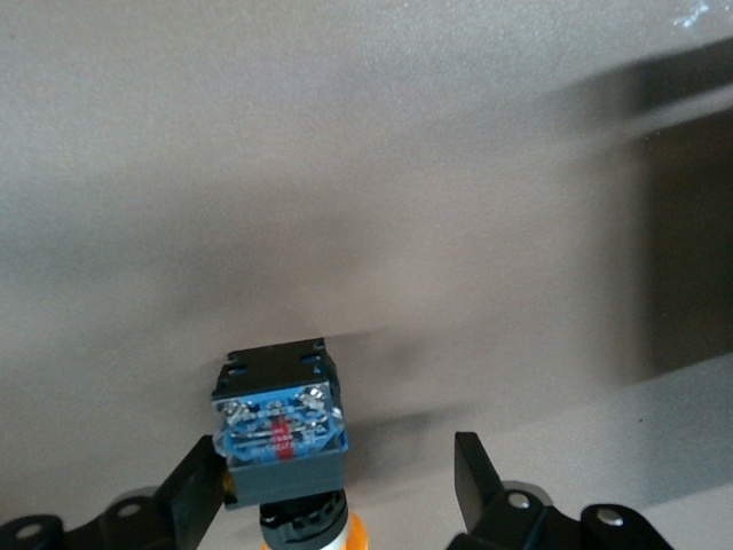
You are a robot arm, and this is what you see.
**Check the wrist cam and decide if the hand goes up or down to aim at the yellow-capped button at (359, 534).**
down

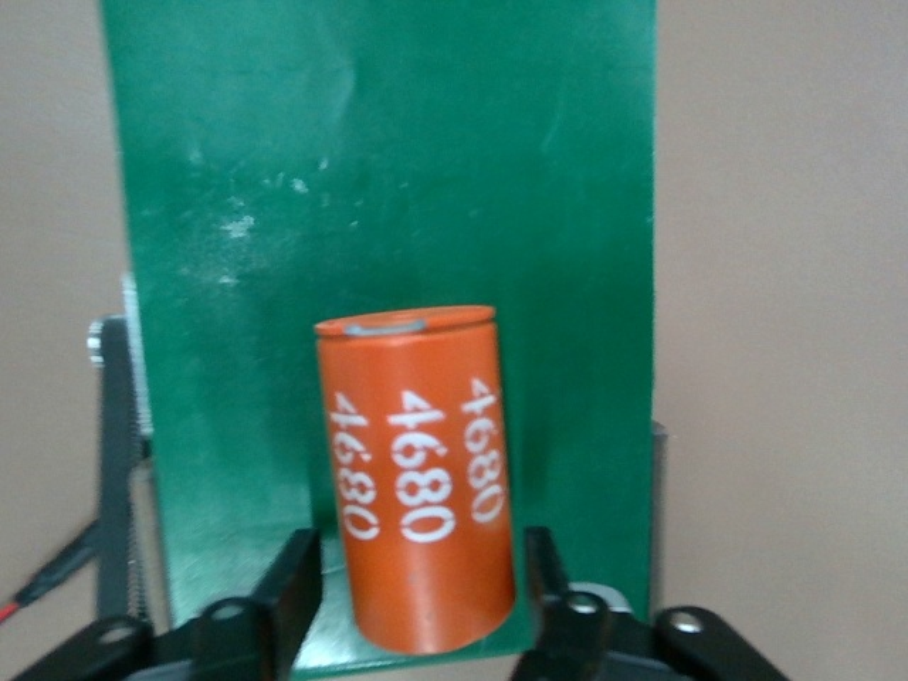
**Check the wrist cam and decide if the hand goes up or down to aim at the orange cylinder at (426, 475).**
up

